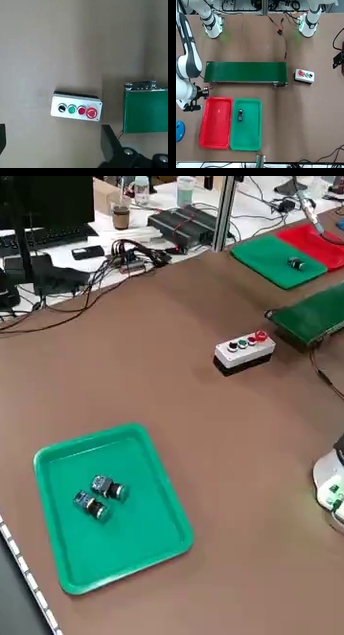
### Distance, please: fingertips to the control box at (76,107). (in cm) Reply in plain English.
That's about 40.0 cm.

